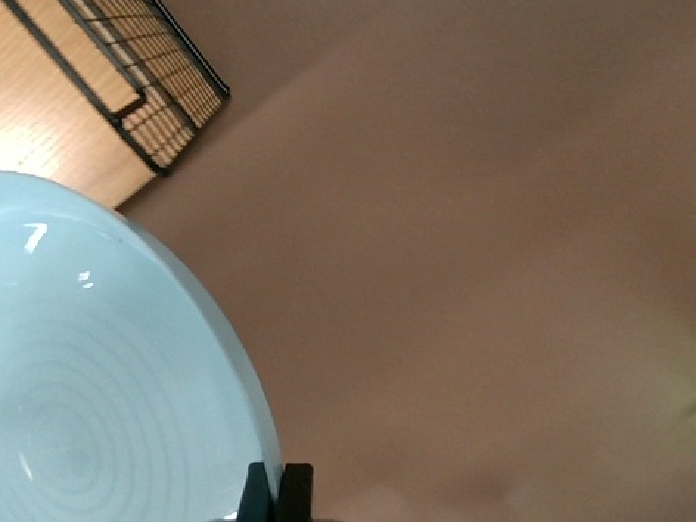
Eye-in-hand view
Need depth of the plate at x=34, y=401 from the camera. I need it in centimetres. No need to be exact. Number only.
20
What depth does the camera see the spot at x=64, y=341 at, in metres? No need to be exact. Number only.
0.19
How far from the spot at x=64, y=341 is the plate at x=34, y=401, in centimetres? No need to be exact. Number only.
3
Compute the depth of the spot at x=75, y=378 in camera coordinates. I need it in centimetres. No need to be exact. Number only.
19
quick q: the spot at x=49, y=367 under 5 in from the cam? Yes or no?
no
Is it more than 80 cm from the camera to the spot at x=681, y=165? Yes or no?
no
